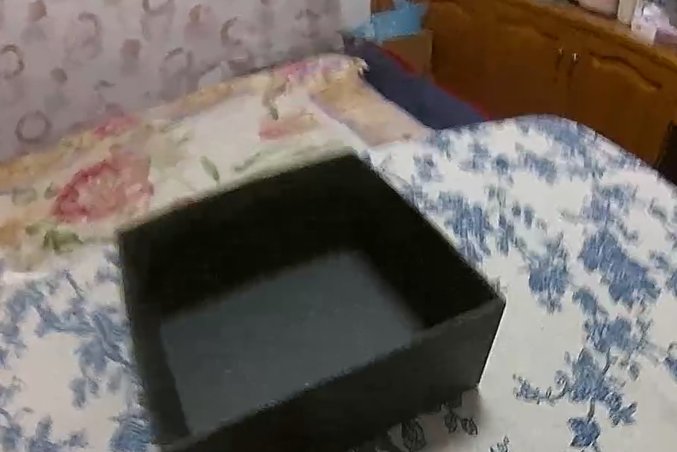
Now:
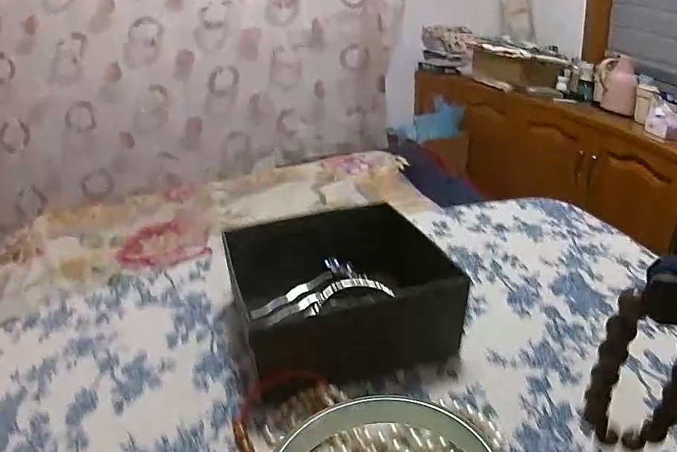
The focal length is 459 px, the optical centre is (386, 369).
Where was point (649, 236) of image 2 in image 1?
[636, 142]
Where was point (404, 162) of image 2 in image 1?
[364, 65]
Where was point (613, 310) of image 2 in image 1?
[659, 292]
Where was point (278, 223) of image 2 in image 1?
[196, 203]
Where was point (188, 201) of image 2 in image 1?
[125, 134]
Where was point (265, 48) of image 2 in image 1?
out of view
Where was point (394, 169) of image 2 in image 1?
[353, 73]
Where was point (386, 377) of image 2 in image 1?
[376, 441]
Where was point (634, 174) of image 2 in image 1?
[620, 77]
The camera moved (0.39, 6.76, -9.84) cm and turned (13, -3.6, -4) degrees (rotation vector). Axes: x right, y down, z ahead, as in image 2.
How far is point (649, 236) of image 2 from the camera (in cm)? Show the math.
Match in image 1: (636, 142)
Lens distortion: too large to triangulate
Estimated depth ~ 125.2 cm
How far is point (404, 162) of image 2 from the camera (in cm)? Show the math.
Match in image 1: (364, 65)
Lens distortion: too large to triangulate
Estimated depth ~ 136.3 cm
